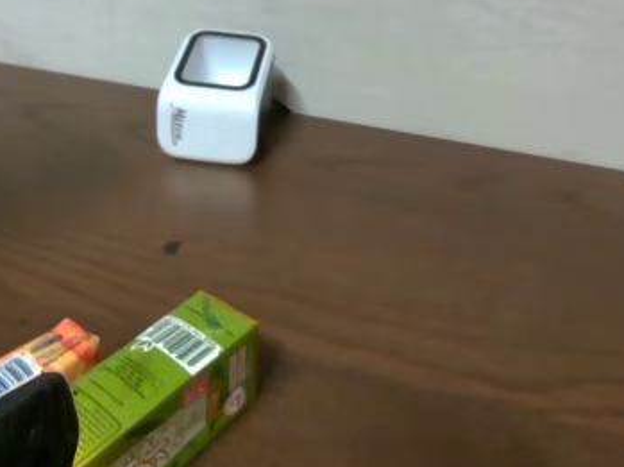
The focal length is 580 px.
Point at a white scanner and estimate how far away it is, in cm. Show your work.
Location: (215, 84)
Opposite edges: (161, 89), (267, 102)
Apparent span = √((267 − 161)² + (102 − 89)²) = 107 px
True span ≈ 8.8 cm
Distance from the camera = focal length × true span ÷ apparent span = 580 × 8.8 ÷ 107 = 47.7 cm
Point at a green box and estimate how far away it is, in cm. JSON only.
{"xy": [165, 394], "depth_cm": 22.1}
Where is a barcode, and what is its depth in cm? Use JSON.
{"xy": [179, 340], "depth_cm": 24.5}
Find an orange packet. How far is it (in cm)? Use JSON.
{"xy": [61, 351], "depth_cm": 24.1}
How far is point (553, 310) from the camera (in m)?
0.379
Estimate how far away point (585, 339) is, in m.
0.358
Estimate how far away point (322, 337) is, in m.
0.338
